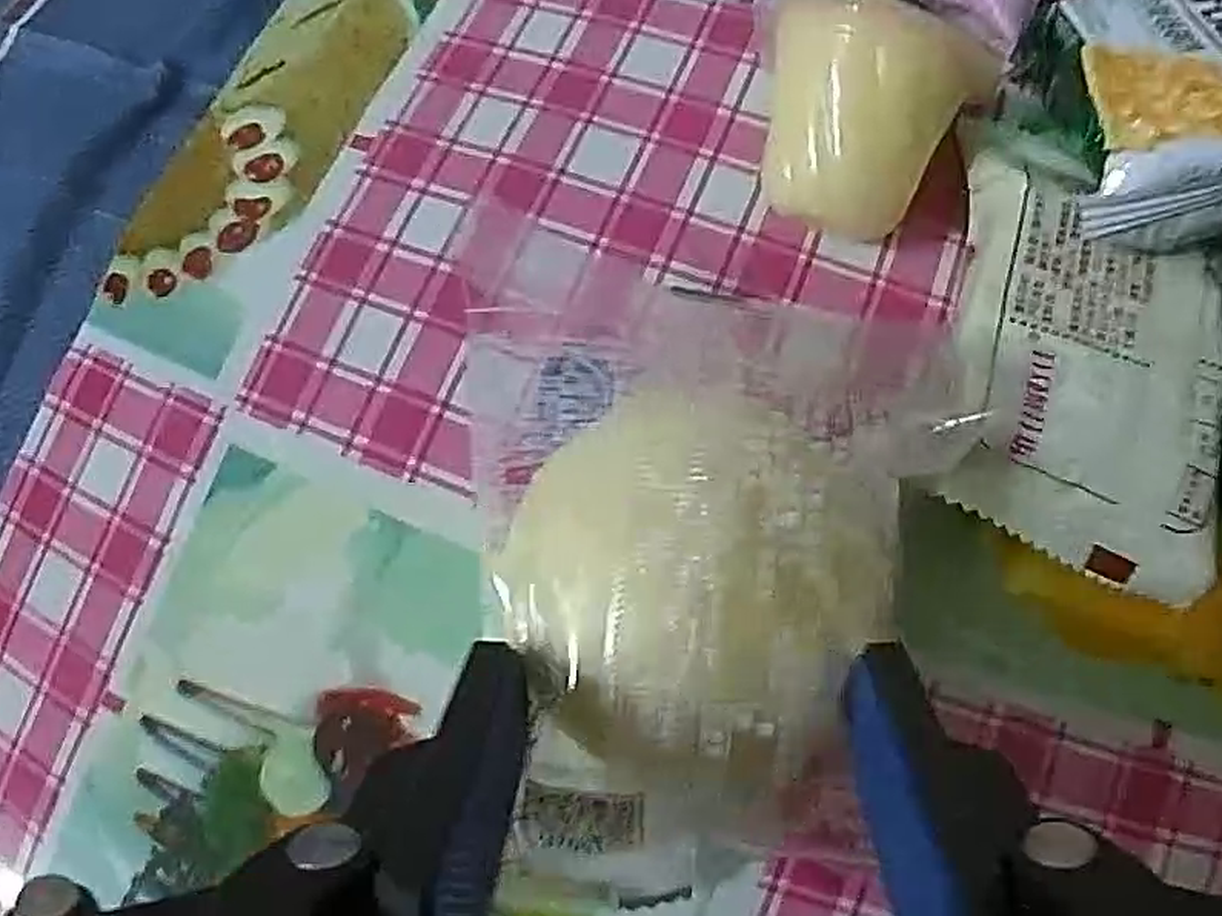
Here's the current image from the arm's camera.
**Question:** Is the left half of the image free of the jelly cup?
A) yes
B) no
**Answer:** A)

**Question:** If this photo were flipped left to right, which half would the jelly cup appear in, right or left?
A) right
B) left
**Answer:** B)

